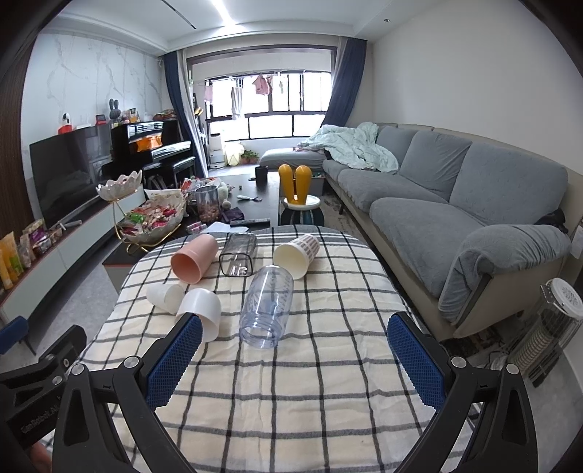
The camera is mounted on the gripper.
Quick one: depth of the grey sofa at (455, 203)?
1.112m
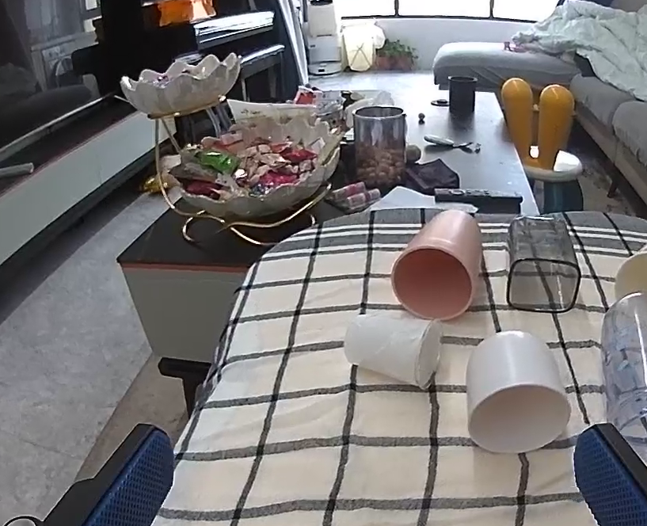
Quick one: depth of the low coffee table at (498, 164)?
0.990m
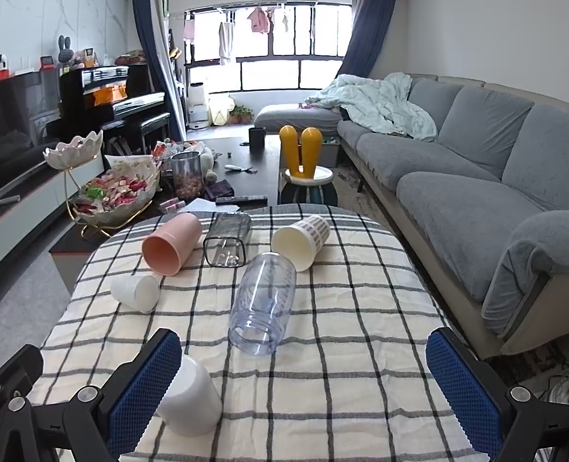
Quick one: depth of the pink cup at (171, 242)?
0.423m
